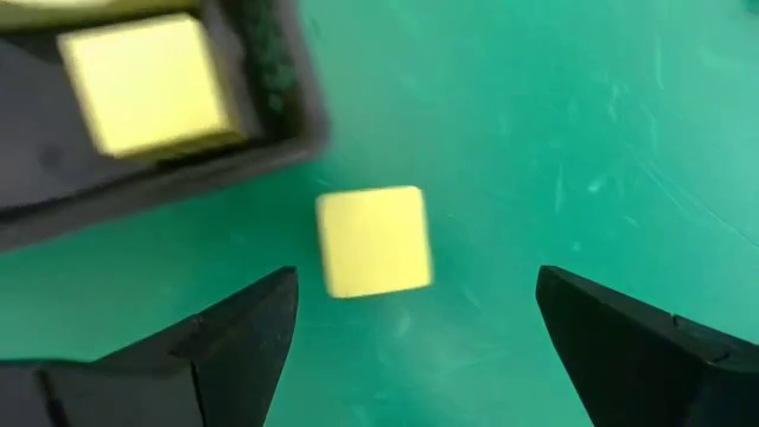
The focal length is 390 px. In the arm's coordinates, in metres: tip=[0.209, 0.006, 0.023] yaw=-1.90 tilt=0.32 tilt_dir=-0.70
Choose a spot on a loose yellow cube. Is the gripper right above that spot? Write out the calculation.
Loose yellow cube: at (374, 241)
Going straight down, the gripper lands at: (419, 282)
Gap right in the image ≈ -0.014 m
Gap up in the image ≈ 0.013 m
Image right, in the arm's axes = (cos(yaw), sin(yaw)) = (cos(-1.90), sin(-1.90)) = (-0.323, -0.946)
Image up, in the arm's axes = (-sin(yaw), cos(yaw)) = (0.946, -0.323)
Move = gap right × image right + gap up × image up = -0.014 × (-0.323, -0.946) + 0.013 × (0.946, -0.323) = (0.017, 0.009) m
Target = tip + move = (0.209, 0.006) + (0.017, 0.009) = (0.226, 0.015) m
Length of the move = √(0.017² + 0.009²) = 0.019 m
Lined up (within 0.02 m)? 0.019 < 0.02, so yes
